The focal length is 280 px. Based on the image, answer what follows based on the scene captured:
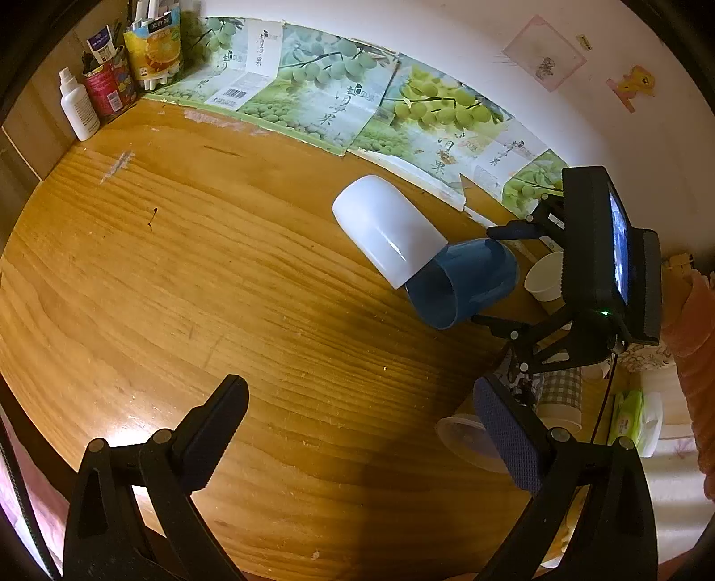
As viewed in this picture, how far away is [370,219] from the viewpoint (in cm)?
20.8

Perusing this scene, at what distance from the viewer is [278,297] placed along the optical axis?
0.22 metres

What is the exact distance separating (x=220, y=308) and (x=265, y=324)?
0.133 ft

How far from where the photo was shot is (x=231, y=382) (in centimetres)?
9.7

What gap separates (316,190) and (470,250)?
157 mm

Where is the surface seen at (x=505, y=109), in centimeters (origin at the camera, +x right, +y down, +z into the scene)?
(17.2, -22.0, 22.8)

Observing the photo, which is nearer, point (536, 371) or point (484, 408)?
point (484, 408)

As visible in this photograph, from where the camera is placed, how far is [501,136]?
10.49 inches

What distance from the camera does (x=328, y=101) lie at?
292mm

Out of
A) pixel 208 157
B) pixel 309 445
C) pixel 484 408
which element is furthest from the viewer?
pixel 208 157

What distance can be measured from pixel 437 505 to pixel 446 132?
434mm

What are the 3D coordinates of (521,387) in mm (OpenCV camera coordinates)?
(127, 69, 178)

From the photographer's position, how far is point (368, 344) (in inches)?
9.10

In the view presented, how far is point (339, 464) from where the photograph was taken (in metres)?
0.20

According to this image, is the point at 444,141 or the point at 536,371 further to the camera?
the point at 444,141

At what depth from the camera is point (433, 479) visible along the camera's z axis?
21.5cm

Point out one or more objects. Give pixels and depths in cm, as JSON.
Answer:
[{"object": "round wooden table", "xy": [188, 286], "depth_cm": 20.2}]

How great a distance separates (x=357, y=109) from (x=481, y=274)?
264 millimetres
